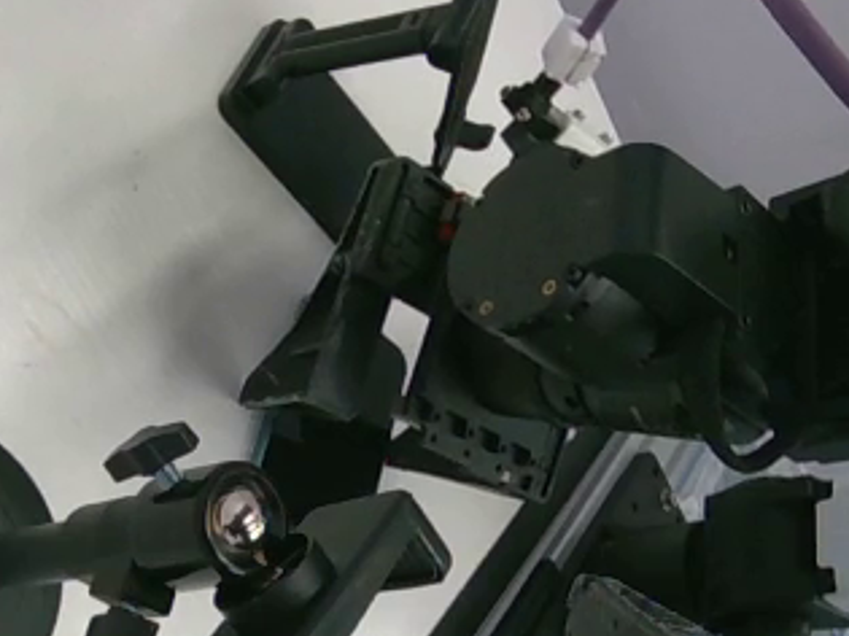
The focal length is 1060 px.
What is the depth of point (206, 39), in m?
0.486
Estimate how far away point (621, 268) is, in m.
0.283
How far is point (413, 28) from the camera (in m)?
0.443
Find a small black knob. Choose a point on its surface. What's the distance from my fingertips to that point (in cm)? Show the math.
Where the fingertips would meet: pixel (267, 599), depth ~ 14.9 cm
Small black knob: pixel (154, 448), depth ~ 23.2 cm
Forward = object depth - fingertip depth = 23.2 - 14.9 = 8.3 cm
Right of the fingertips ~ -2.5 cm
Down from the fingertips ~ -2.3 cm
Total distance = sqrt(forward**2 + right**2 + down**2) = sqrt(8.3**2 + (-2.5)**2 + (-2.3)**2) = 9.0 cm
